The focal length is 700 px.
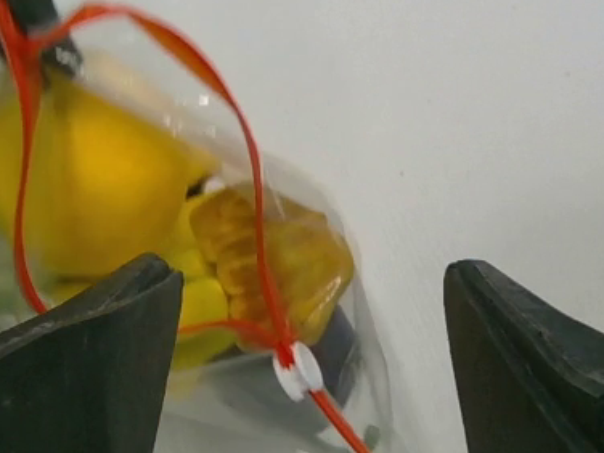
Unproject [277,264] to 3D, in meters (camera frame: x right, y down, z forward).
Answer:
(-0.007, 0.011, 0.210)

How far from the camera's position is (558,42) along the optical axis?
56.3cm

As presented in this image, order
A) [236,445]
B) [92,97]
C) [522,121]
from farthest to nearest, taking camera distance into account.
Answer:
[522,121] > [236,445] > [92,97]

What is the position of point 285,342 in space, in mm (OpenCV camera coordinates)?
(-5, 34, 210)

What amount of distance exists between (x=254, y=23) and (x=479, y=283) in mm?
451

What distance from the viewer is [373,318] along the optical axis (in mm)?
443

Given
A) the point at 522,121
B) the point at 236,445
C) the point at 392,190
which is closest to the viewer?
the point at 236,445

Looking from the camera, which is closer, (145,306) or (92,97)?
(145,306)

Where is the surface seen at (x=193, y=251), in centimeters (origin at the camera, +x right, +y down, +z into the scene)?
(-3.2, 0.7, 20.9)

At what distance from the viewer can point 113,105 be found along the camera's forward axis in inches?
7.75

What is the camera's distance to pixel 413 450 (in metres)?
0.414

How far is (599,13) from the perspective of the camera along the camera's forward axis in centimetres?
58.4

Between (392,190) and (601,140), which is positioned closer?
(392,190)

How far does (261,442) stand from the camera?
40.5cm

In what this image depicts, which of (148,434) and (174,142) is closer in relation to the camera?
(148,434)

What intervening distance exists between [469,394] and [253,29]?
17.68 inches

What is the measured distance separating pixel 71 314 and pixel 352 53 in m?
0.458

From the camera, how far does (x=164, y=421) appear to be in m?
0.404

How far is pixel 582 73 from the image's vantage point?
0.553 meters

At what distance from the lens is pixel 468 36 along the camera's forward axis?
0.554 metres

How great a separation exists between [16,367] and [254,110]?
16.83 inches

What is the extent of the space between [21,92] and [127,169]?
0.035 metres

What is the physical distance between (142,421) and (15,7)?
0.118 metres
